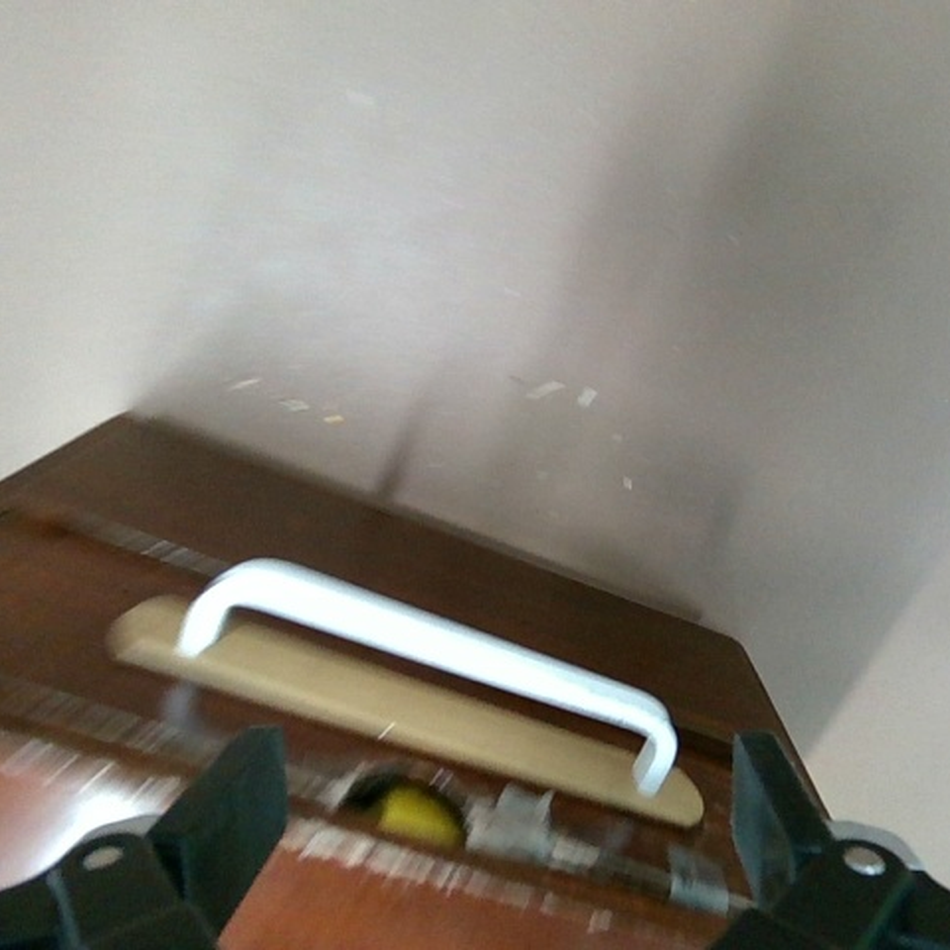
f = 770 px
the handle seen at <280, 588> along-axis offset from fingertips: 0.070 m
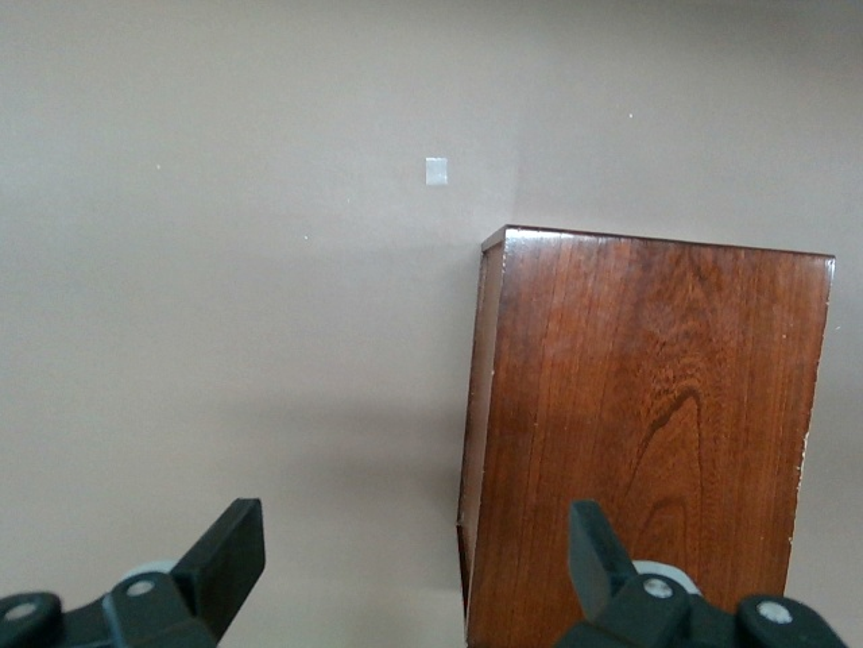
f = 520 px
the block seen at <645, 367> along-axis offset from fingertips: 0.240 m
